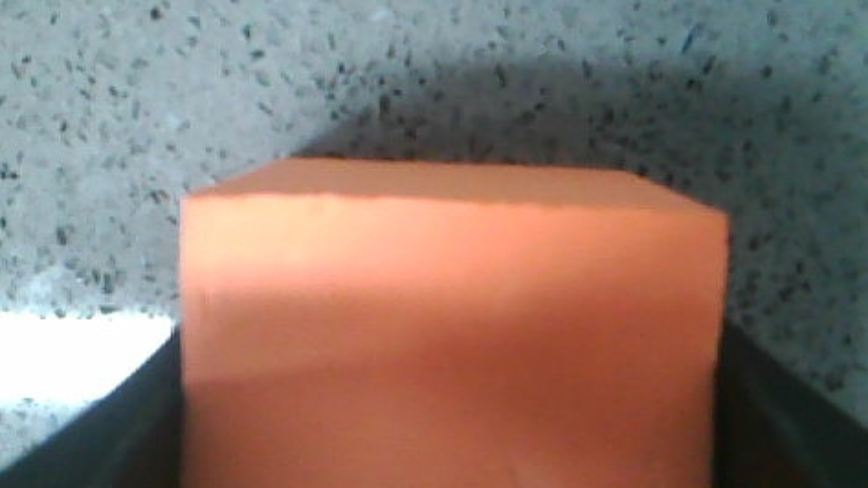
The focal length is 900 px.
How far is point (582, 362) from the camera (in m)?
0.096
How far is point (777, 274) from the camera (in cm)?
15.7
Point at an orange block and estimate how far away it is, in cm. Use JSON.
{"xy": [452, 362], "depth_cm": 9.6}
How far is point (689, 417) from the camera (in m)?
0.097
